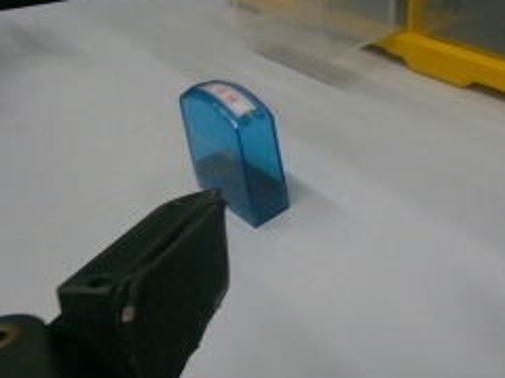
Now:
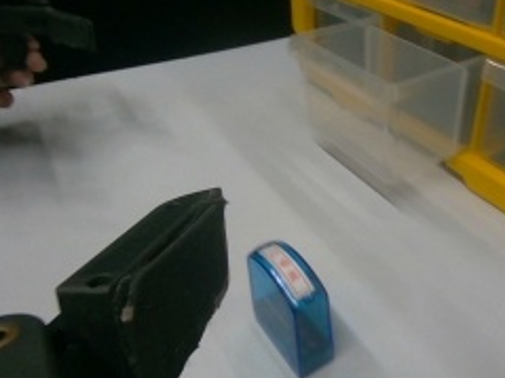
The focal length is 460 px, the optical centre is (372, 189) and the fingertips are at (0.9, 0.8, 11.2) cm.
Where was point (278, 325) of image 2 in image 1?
[227, 178]
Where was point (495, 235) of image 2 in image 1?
[443, 101]
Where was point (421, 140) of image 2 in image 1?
[357, 34]
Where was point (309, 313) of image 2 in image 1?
[253, 140]
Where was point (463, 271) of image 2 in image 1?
[416, 129]
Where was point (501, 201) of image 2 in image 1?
[445, 71]
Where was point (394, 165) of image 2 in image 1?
[332, 55]
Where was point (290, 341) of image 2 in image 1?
[240, 191]
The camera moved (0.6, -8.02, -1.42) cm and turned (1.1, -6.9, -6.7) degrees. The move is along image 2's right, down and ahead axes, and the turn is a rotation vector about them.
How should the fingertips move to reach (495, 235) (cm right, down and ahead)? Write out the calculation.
In image 1: (443, 101)
Lens distortion: small
Without the rotation = (443, 101) rotated by (-1.1, 6.9, 6.7) degrees = (510, 120)
Shift in y = 120 - 235 = -115 px
Pixels from centre = 120 - 189 = -69 px
Depth = (focal length * move down - pixels from centre * move ahead) / shift = (460 * (-8.02) - (-69) * (-1.42)) / (-115) = (-3689.2 - 97.98) / (-115) = -3787.18 / (-115) = 32.9 cm
Right of the camera = (x - centre x) * depth / focal length = (495 - 372) * 32.9 / 460 = 8.8 cm
Down from the camera = (y - centre y) * depth / focal length = (235 - 189) * 32.9 / 460 = 3.3 cm
From the fingertips = (right, down, depth) - fingertips = (8.8, 3.3, 32.9) - (0.9, 0.8, 11.2) = (7.9, 2.5, 21.7) cm
Is that point where the fingertips would close? no
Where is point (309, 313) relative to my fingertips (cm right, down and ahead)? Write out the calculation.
In image 1: (253, 140)
Lens distortion: small
Without the rotation = (253, 140) rotated by (-1.1, 6.9, 6.7) degrees = (316, 140)
Shift in y = 140 - 313 = -173 px
Pixels from centre = 140 - 189 = -49 px
Depth = (focal length * move down - pixels from centre * move ahead) / shift = (460 * (-8.02) - (-49) * (-1.42)) / (-173) = (-3689.2 - 69.58) / (-173) = -3758.78 / (-173) = 21.7 cm
Right of the camera = (x - centre x) * depth / focal length = (309 - 372) * 21.7 / 460 = -3.0 cm
Down from the camera = (y - centre y) * depth / focal length = (313 - 189) * 21.7 / 460 = 5.8 cm
From the fingertips = (right, down, depth) - fingertips = (-3.0, 5.8, 21.7) - (0.9, 0.8, 11.2) = (-3.9, 5.0, 10.5) cm
Is that point where the fingertips would close? no
